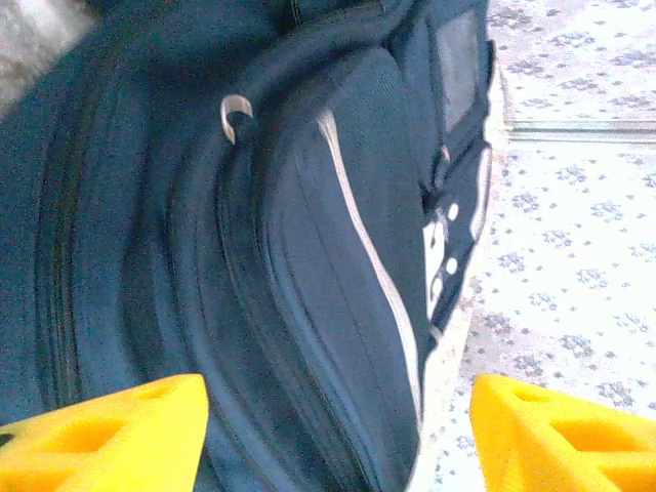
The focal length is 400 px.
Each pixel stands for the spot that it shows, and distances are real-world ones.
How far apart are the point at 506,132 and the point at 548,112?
0.076 metres

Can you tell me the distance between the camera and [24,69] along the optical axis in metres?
0.150

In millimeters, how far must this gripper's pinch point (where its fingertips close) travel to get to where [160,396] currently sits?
38

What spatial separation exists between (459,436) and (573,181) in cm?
50.9

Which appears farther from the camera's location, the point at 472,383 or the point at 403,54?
the point at 472,383

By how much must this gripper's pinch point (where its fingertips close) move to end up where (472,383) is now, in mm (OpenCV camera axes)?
(274, 225, 660)

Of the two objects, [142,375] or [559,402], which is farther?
[142,375]

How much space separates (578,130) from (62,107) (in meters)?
0.777

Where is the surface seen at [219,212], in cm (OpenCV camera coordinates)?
(-3.9, -1.2, 14.9)

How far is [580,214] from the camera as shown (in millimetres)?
690

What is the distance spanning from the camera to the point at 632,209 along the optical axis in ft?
2.129

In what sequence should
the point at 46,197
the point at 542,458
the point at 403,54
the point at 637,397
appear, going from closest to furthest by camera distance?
the point at 542,458
the point at 46,197
the point at 403,54
the point at 637,397

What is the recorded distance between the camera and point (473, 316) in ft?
2.521

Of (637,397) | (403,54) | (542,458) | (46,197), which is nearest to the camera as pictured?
(542,458)

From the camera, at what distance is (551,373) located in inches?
26.87

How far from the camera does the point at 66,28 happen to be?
0.158 meters

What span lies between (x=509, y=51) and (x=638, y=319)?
0.458m

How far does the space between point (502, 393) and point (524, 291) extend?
725 mm

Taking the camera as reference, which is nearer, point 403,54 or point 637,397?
point 403,54

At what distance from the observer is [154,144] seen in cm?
15.4

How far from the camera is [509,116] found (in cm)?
69.1

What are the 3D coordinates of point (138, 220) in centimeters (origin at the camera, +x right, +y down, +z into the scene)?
(-7.0, -0.9, 15.0)

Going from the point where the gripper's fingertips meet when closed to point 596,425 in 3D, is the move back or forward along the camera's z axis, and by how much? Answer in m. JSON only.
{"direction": "back", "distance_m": 0.023}

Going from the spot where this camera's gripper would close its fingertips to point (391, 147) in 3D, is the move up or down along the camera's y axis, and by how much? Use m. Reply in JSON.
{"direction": "up", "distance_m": 0.090}

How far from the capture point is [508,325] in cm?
73.1

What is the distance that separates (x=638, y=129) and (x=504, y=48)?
11.40 inches

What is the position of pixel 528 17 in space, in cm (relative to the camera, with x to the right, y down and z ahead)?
(24.0, -27.0, 47.1)
